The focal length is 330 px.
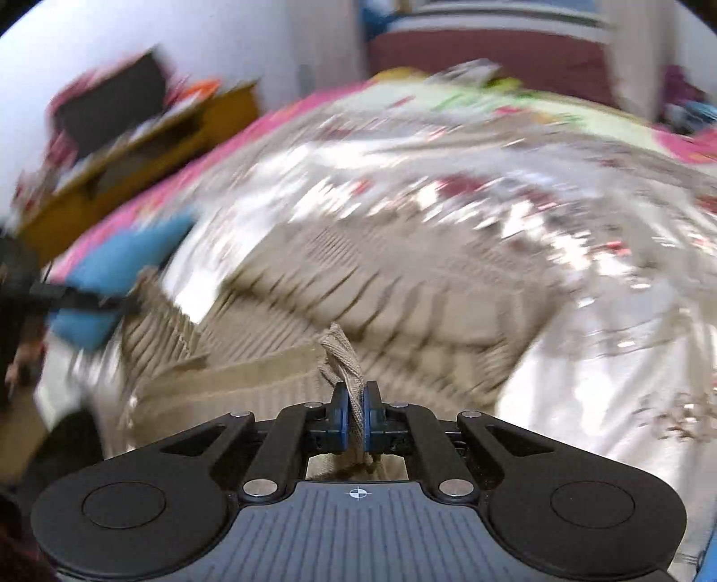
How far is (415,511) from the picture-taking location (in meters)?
0.05

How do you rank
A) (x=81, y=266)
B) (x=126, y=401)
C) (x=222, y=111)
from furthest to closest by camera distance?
(x=222, y=111) > (x=81, y=266) > (x=126, y=401)

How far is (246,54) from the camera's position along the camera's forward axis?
5.376 feet

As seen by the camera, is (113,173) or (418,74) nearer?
(113,173)

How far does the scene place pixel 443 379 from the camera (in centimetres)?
27.2

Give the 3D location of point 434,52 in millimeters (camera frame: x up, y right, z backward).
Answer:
(1627, 471, -1618)

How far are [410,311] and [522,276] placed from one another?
0.443 feet

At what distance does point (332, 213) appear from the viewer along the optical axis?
0.48m

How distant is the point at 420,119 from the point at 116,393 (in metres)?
0.89

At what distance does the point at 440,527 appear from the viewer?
0.150 ft

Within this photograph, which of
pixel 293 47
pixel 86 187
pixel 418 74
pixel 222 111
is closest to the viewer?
pixel 86 187

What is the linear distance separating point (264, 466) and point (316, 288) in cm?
29.3

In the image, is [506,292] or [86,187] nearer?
[506,292]

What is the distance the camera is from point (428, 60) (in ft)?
5.48

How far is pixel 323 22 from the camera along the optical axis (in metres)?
1.67

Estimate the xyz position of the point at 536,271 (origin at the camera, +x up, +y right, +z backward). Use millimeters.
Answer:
(42, 196, -336)

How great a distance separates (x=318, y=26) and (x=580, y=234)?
2.38 meters

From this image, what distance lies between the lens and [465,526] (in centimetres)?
4.5

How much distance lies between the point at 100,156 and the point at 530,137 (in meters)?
1.53

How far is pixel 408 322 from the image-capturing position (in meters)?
0.30

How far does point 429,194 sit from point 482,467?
47.4cm

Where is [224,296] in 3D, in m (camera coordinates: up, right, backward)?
(0.016, -0.172, -0.399)

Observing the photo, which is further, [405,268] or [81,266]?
[81,266]
